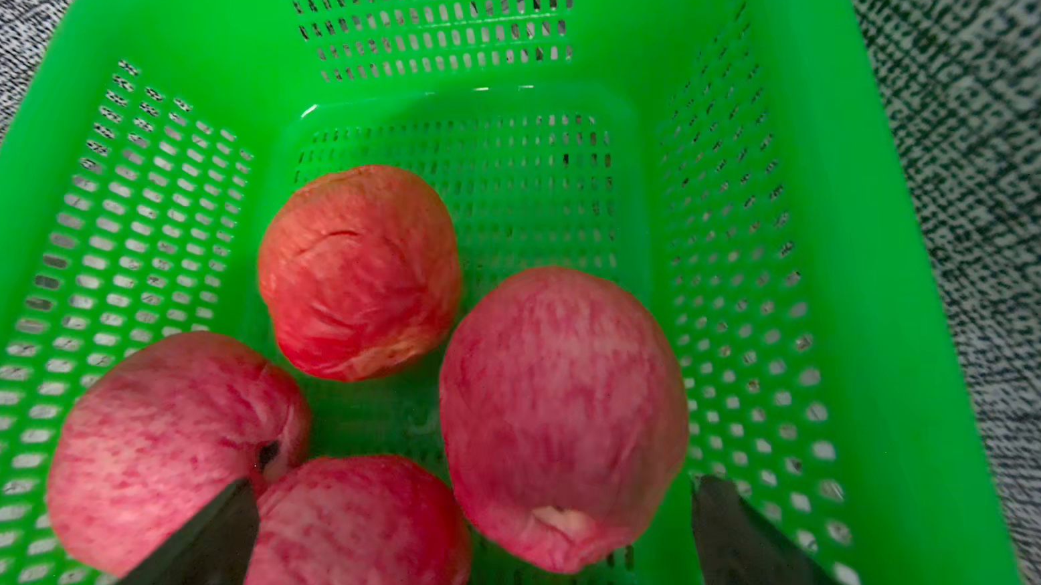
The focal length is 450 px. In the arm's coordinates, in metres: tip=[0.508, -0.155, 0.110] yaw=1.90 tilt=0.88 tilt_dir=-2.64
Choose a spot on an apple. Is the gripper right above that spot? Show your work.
Apple: at (558, 413)
Going straight down, the gripper lands at: (495, 499)
Offset right in the picture ≈ 0.017 m
Offset up in the picture ≈ 0.019 m
Picture right, in the arm's axes = (cos(yaw), sin(yaw)) = (cos(1.90), sin(1.90)) = (-0.323, 0.946)
Picture up, in the arm's axes = (-sin(yaw), cos(yaw)) = (-0.946, -0.323)
Move = offset right × picture right + offset up × picture up = 0.017 × (-0.323, 0.946) + 0.019 × (-0.946, -0.323) = (-0.023, 0.010) m
New position = tip + move = (0.508, -0.155) + (-0.023, 0.010) = (0.485, -0.145) m
Distance to move = √((-0.023)² + 0.010²) = 0.025 m
Lined up (within 0.02 m)? 0.025 ≥ 0.02, so no
